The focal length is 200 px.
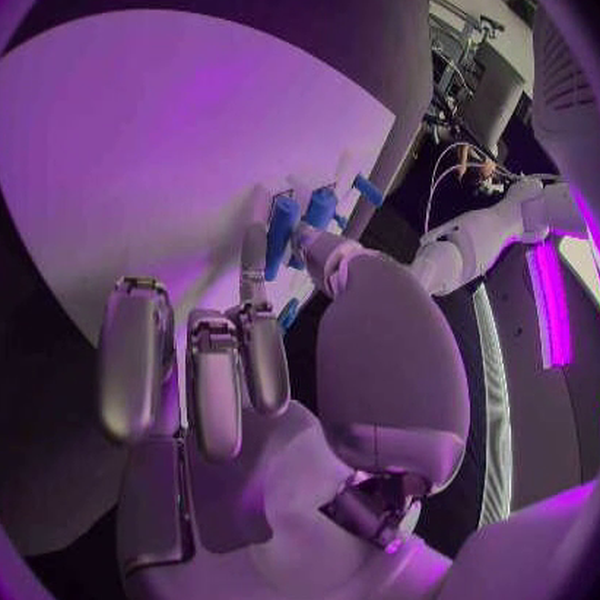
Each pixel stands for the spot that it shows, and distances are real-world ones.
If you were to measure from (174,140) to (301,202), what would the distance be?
0.09 meters

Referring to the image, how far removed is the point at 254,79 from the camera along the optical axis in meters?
0.07

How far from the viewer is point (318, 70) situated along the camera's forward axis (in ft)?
0.29

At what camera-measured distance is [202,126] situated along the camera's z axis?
0.06 meters

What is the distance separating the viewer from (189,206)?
0.266 ft

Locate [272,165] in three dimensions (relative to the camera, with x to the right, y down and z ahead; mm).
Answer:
(-17, -69, 113)

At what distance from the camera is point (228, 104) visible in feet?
0.21

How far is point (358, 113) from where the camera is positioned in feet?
0.50

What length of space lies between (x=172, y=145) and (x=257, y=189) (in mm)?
63

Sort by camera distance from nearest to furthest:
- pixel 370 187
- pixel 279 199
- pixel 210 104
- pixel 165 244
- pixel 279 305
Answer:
1. pixel 210 104
2. pixel 165 244
3. pixel 279 199
4. pixel 370 187
5. pixel 279 305

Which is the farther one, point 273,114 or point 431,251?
point 431,251

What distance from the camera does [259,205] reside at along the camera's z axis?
12.1cm

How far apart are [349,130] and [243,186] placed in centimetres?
12.8

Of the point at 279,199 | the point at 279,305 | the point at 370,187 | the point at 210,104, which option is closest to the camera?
the point at 210,104

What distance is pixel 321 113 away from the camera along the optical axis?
0.12 m

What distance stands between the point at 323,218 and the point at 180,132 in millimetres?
112

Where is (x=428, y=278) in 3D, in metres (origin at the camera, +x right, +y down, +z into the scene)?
(0.252, -0.032, 0.339)

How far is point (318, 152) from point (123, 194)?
0.463 ft

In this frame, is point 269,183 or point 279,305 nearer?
point 269,183

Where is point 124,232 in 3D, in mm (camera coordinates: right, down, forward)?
(-72, -22, 58)

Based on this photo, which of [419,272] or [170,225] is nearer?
[170,225]

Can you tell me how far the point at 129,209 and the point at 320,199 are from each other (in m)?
0.12

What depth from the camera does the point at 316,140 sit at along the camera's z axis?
13.2 centimetres
